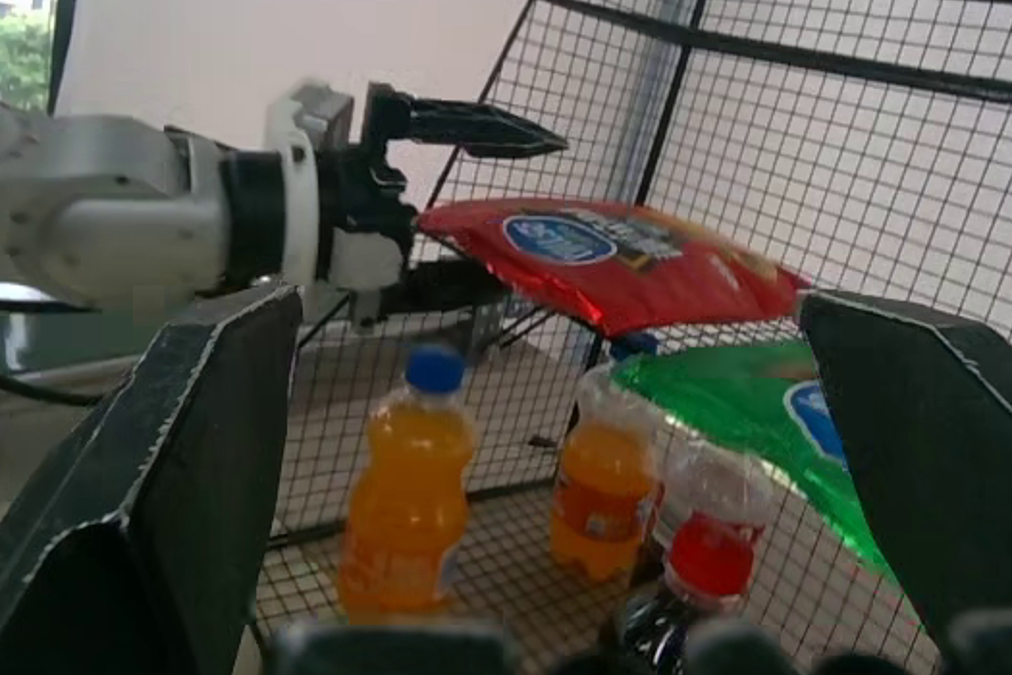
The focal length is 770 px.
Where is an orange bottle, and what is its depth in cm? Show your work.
Pixel: (407, 523)
Opposite edges: (362, 477), (462, 493)
Size in the image = sqrt((462 - 362)^2 + (493 - 477)^2) = 101 px
Physical size ≈ 4.8 cm
Distance from the camera = focal length * physical size / size in the image = 770 * 4.8 / 101 = 36.6 cm
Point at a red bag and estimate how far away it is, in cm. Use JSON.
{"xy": [621, 267], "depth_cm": 31.7}
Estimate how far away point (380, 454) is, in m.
0.358
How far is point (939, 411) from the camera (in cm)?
7.4
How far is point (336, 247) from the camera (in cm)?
28.4
